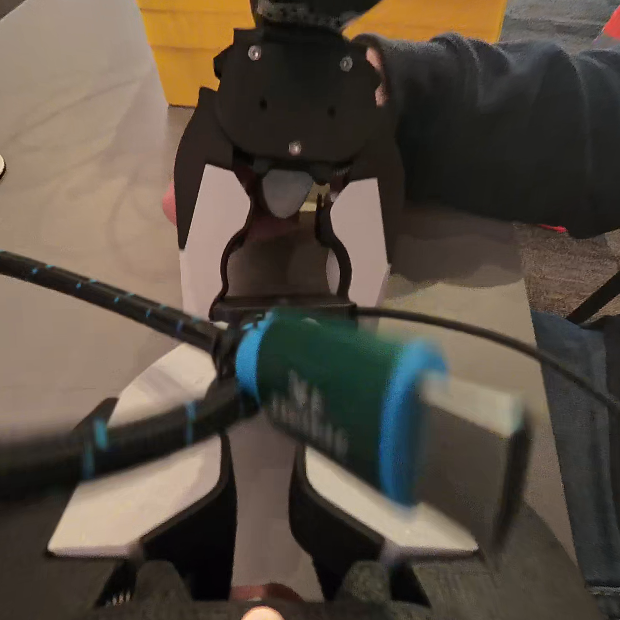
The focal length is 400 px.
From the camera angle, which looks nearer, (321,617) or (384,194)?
(321,617)

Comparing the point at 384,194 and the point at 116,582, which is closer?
the point at 116,582

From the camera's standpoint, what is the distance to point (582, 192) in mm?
311

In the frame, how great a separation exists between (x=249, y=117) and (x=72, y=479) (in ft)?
0.564

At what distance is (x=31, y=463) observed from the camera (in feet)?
0.174

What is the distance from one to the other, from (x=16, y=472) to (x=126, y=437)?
16mm

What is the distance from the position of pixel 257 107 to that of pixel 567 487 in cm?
26.9

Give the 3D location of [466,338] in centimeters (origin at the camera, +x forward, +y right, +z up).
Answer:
(26.9, 9.8, -2.0)

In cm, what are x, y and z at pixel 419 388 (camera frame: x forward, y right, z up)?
(5.8, 1.5, -1.2)

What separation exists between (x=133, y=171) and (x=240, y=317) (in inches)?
9.15

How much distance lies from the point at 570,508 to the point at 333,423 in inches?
9.57

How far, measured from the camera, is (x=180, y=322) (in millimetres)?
103

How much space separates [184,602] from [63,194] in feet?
1.145

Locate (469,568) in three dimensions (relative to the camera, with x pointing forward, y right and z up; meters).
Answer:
(0.059, 0.024, -0.039)

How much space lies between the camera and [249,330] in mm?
100

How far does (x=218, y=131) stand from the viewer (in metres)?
0.189

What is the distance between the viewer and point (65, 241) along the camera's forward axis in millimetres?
283

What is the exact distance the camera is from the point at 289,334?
2.98 inches

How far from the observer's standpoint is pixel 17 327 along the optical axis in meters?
0.235

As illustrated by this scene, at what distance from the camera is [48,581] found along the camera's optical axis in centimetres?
4.9
